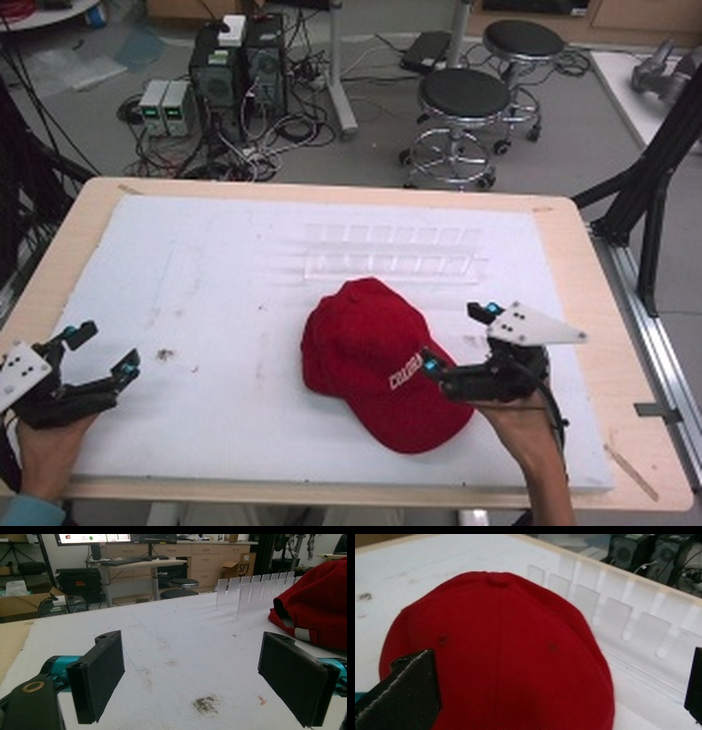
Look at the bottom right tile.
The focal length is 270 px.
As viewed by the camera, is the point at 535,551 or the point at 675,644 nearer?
the point at 675,644

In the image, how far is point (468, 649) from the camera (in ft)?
0.52

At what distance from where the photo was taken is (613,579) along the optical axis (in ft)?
1.13

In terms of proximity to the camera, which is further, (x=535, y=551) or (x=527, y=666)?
(x=535, y=551)

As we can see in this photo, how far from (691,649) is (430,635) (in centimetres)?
22.6

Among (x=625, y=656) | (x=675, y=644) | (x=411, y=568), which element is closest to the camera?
(x=675, y=644)

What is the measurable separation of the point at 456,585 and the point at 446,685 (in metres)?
0.08

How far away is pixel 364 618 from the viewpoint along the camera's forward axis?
14.20 inches

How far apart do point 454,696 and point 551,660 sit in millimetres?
62

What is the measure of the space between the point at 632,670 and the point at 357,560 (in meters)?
0.51

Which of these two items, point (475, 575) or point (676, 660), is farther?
point (676, 660)

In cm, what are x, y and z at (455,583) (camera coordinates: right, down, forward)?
(-5.4, -3.6, 20.4)

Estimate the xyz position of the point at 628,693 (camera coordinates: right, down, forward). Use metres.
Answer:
(0.102, 0.062, 0.271)

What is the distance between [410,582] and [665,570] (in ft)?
5.27

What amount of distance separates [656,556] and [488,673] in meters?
1.77

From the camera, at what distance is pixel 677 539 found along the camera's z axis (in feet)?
5.18

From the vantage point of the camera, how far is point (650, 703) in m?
0.26

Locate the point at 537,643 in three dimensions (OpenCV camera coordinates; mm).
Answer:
(6, 7, 172)

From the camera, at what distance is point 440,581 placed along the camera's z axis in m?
0.45

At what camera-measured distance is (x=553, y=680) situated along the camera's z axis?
16.5 centimetres

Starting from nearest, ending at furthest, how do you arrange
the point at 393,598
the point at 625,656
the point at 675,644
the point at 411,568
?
1. the point at 675,644
2. the point at 625,656
3. the point at 393,598
4. the point at 411,568

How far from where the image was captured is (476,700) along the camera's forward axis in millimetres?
150

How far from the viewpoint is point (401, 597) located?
0.41 m
